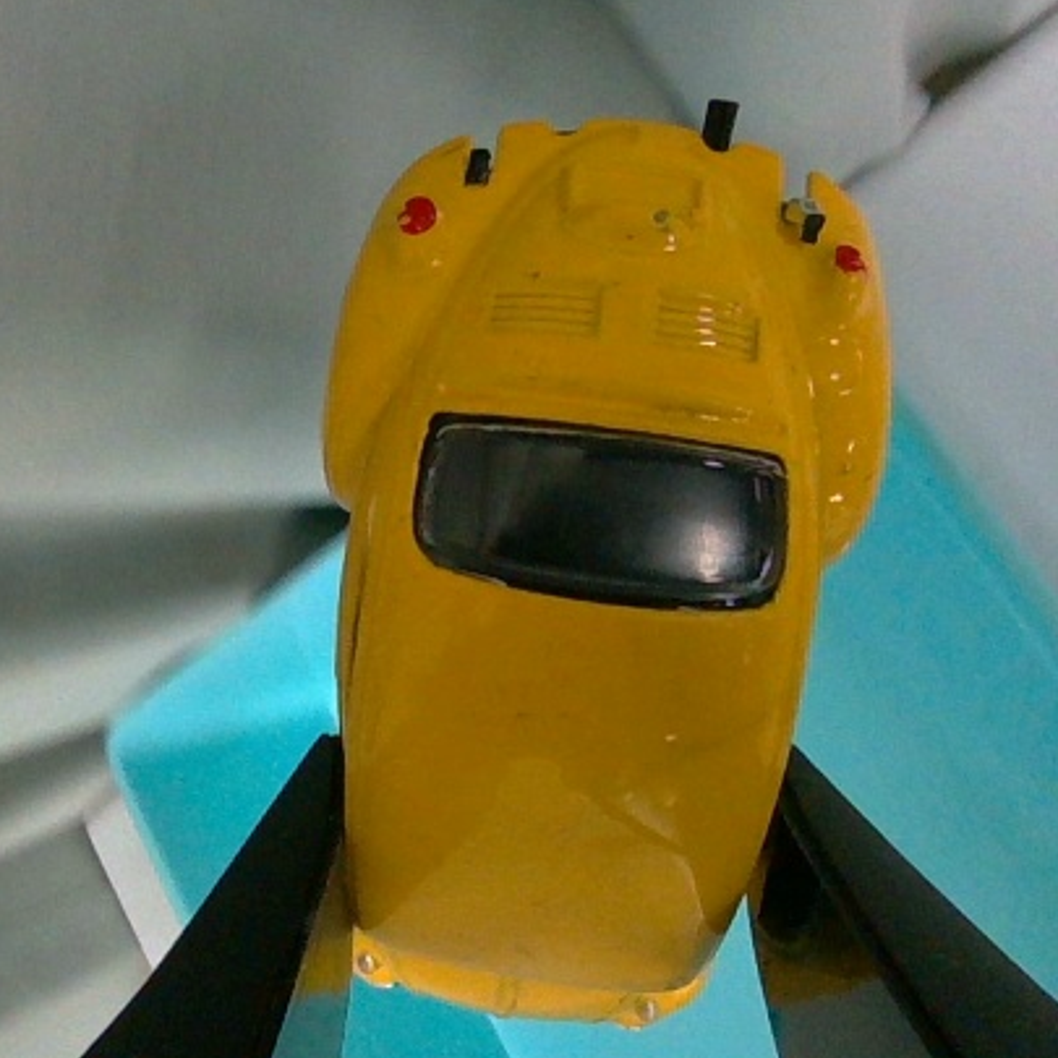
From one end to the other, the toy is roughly 7 centimetres.
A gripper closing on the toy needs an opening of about 3 centimetres.
